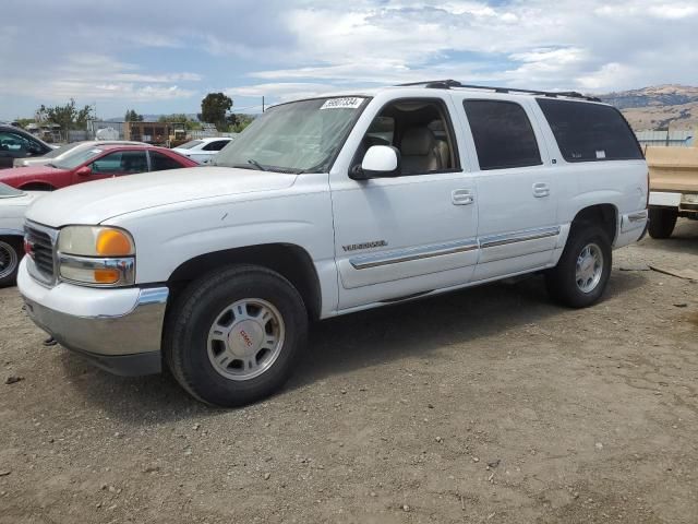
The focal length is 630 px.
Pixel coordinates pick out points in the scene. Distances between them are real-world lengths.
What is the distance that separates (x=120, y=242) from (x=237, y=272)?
65cm

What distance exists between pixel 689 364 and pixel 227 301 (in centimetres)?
325

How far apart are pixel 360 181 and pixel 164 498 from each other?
7.01ft

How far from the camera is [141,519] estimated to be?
2.69 metres

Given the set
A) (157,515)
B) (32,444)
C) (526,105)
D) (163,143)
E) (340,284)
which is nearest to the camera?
(157,515)

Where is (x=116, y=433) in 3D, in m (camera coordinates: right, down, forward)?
(-1.26, 0.93, 3.39)

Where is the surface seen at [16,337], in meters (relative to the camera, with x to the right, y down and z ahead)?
(-2.58, 0.59, 4.88)

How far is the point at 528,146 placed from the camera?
5.08 meters

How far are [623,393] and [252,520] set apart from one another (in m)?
2.46

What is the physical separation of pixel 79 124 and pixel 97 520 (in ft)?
194

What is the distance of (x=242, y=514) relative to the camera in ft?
8.88

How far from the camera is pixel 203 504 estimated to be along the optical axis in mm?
2777

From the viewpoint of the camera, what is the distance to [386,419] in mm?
3525

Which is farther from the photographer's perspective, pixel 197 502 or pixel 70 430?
pixel 70 430

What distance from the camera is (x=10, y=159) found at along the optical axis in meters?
12.5

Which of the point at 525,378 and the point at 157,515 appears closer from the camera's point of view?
the point at 157,515

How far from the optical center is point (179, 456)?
124 inches

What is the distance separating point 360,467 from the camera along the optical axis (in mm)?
3062

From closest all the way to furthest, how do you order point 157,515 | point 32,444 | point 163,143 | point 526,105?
point 157,515
point 32,444
point 526,105
point 163,143

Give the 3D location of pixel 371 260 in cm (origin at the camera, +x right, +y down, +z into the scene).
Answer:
(14, -1, 402)

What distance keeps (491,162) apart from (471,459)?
2.40 meters

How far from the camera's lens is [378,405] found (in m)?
3.70

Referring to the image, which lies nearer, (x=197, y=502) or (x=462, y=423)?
(x=197, y=502)
